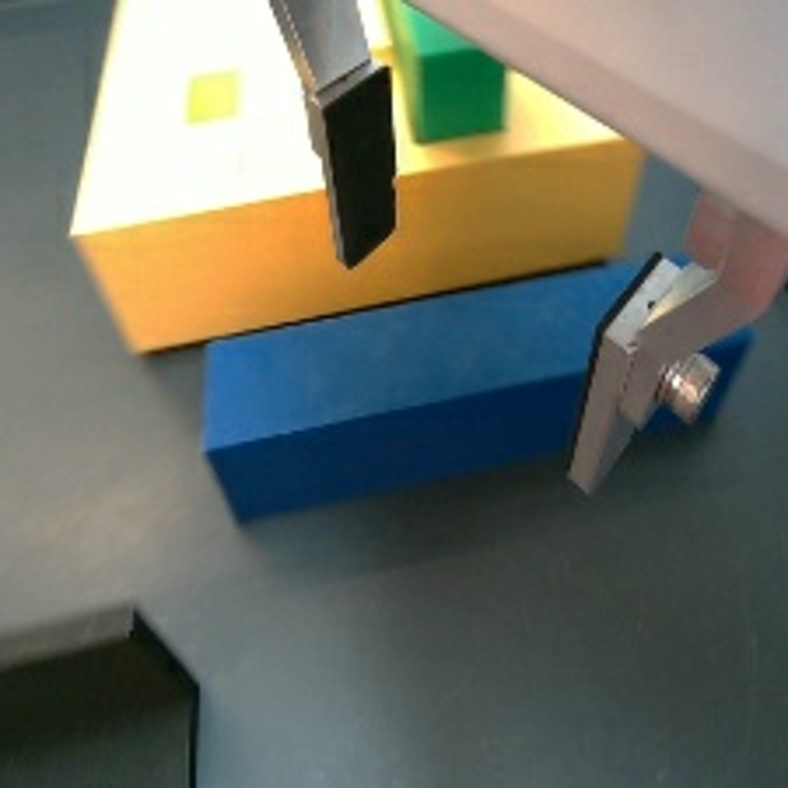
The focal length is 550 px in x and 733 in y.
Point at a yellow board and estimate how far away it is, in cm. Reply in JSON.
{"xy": [201, 211], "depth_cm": 20.6}
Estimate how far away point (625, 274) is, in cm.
21.5
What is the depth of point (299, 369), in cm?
19.3
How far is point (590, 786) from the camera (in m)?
0.17
